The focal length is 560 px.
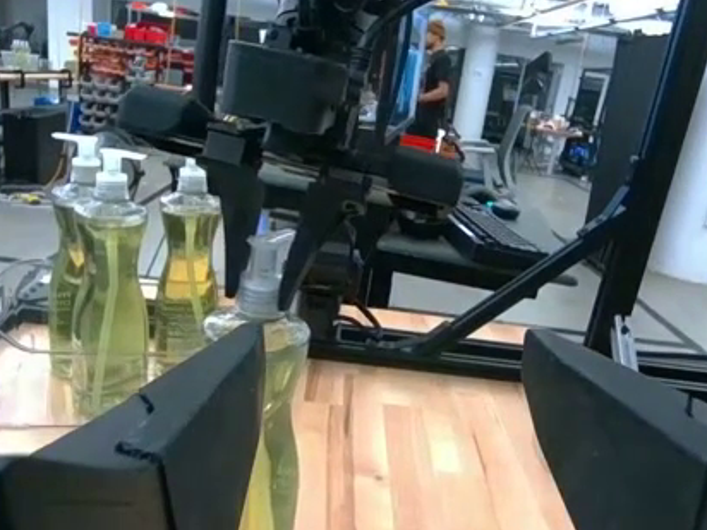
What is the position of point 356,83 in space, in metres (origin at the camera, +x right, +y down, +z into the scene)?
(0.001, -0.093, 0.283)

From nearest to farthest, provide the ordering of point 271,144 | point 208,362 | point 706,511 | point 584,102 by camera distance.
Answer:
1. point 706,511
2. point 208,362
3. point 271,144
4. point 584,102

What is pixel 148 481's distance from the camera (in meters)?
0.058

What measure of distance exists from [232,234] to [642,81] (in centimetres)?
386.4

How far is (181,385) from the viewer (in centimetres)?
7.8

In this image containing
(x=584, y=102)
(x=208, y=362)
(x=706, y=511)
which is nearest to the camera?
(x=706, y=511)

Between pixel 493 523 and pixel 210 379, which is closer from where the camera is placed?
pixel 210 379

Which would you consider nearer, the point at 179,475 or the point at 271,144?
the point at 179,475

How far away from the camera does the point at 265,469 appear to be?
0.332 m

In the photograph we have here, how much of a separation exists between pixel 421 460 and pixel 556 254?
0.290 meters

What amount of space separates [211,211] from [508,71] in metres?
4.530

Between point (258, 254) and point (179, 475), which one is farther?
point (258, 254)

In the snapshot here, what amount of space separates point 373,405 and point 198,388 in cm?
55.7

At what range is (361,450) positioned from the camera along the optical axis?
0.541m

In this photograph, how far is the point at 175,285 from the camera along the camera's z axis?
0.550 meters

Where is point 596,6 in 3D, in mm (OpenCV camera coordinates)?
(2010, -2145, 4537)

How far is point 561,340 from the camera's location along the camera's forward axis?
98mm

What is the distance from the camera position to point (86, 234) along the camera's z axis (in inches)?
19.61

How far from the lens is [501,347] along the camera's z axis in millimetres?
745

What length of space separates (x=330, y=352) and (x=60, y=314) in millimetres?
308

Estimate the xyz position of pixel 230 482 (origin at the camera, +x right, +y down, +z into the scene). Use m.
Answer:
(-0.019, 0.034, 0.086)

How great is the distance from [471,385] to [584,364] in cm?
62.5

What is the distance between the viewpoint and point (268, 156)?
314 millimetres
